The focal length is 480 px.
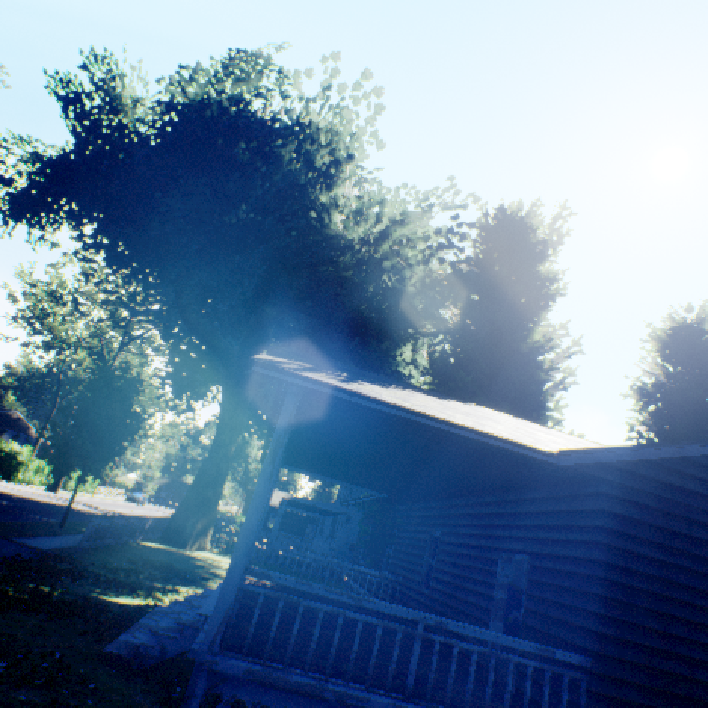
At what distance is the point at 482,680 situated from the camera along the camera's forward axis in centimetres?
916

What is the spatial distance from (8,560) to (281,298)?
18870 mm

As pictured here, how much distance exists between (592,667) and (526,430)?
12.8ft

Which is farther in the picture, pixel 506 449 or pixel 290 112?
pixel 290 112

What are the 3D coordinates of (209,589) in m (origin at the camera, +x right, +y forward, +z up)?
(-3.51, 12.23, -5.73)

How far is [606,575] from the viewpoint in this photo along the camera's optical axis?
691 centimetres

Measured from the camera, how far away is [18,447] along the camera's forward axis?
45.7 metres

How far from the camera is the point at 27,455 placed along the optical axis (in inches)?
1810

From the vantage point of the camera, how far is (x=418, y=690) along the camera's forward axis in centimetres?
721

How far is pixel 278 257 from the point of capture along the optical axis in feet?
89.7

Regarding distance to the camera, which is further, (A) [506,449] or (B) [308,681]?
(A) [506,449]

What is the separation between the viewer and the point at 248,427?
4157 cm

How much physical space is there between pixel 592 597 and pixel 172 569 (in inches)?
636

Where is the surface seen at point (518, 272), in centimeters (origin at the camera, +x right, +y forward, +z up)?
(774, 2215, 386)

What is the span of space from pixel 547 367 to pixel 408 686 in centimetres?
1743

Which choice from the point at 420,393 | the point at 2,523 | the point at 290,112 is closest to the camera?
the point at 420,393

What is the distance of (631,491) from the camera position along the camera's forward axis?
24.2ft

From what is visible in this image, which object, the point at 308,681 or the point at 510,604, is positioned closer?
the point at 308,681

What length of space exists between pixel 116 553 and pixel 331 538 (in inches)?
1010

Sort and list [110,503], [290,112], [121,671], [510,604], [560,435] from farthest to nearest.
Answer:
[110,503], [290,112], [510,604], [560,435], [121,671]

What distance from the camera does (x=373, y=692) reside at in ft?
19.9

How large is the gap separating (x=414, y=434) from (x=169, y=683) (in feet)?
17.5

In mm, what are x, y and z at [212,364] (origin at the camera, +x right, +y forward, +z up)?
(-11034, 38459, -727)
